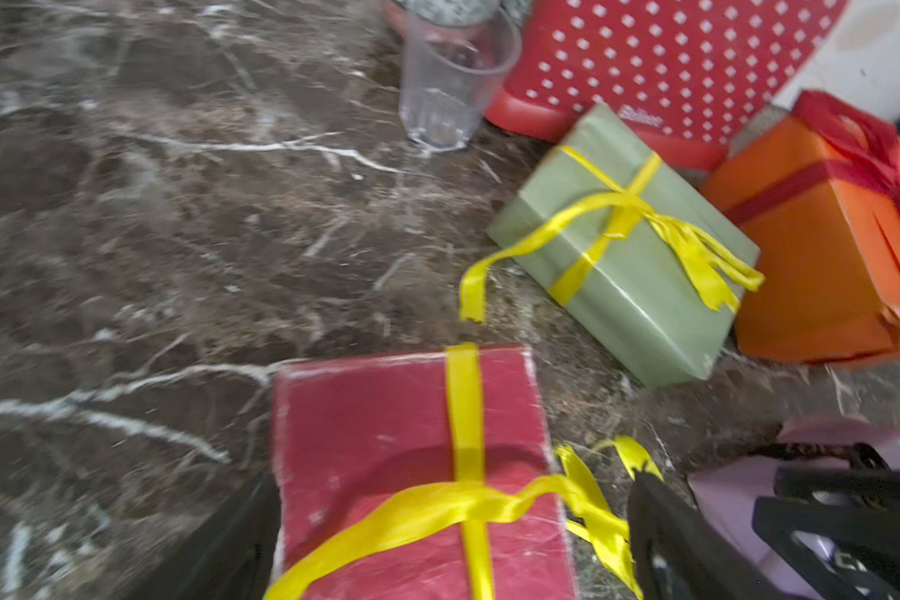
Q1. Between the dark red paper-wrapped rectangular box at pixel (x=364, y=443) and the yellow ribbon at pixel (x=707, y=261), which sits closer to the tool tip?
A1. the dark red paper-wrapped rectangular box

Q2. What's the along-axis gap between the gripper tips and the tied red ribbon bow at pixel (x=868, y=167)? No need to be exact.
A2. approximately 251 mm

Q3. Which horizontal and vertical shift centers the end effector on the tied red ribbon bow at pixel (x=868, y=167)? No need to be exact.
A3. 329 mm right and 16 mm up

Q4. What is the distance between the camera and the olive green box at pixel (x=636, y=303)? No need to be exact.
A4. approximately 265 mm

Q5. Where does the olive green box at pixel (x=636, y=303) sit laterally compared with the fingertips? No need to be exact.
A5. 123 mm right

